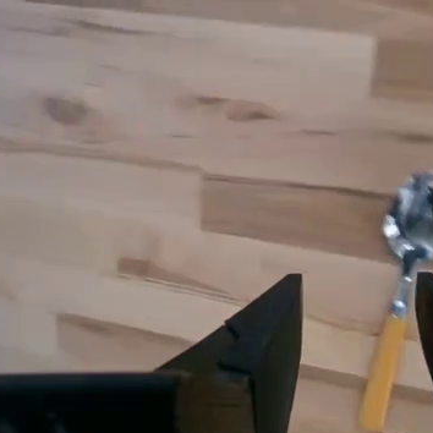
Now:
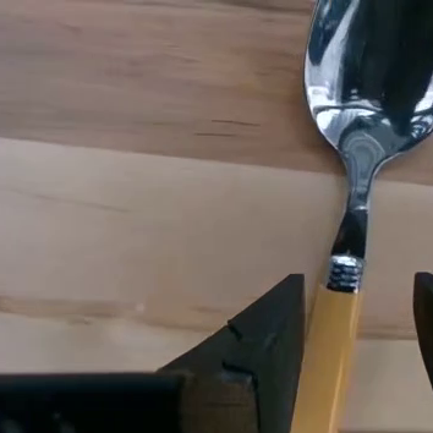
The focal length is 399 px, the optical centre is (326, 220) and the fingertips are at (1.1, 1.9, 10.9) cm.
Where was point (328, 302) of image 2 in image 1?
[387, 326]
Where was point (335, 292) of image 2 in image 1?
[394, 320]
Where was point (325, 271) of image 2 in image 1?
[387, 309]
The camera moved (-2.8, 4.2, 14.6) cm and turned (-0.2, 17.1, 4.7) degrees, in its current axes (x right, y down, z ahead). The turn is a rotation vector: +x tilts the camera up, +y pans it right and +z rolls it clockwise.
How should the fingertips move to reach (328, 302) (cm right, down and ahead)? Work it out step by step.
Same point in image 1: (387, 326)
Lens distortion: too large to triangulate
Depth by eye ≈ 12.0 cm
Right of the camera = (x - centre x) · depth / focal length = (328 - 326) · 12.0 / 399 = 0.1 cm
Down from the camera = (y - centre y) · depth / focal length = (302 - 220) · 12.0 / 399 = 2.5 cm
From the fingertips = (right, down, depth) - fingertips = (0.1, 2.5, 12.0) - (1.1, 1.9, 10.9) = (-1.0, 0.6, 1.1) cm
Is that point where the fingertips would close? maybe
